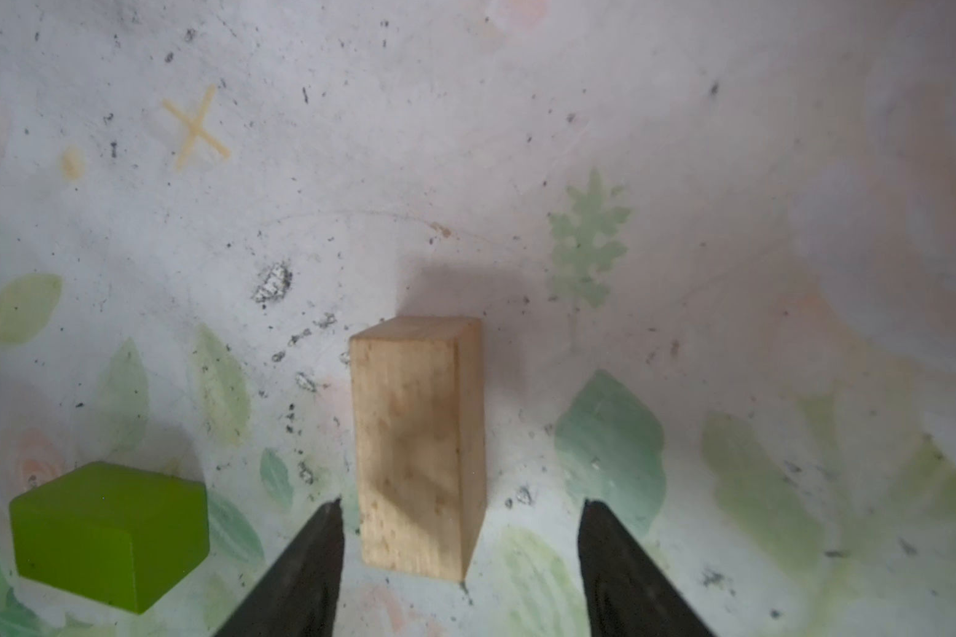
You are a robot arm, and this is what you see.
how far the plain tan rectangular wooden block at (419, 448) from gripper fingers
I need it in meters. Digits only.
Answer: 0.021
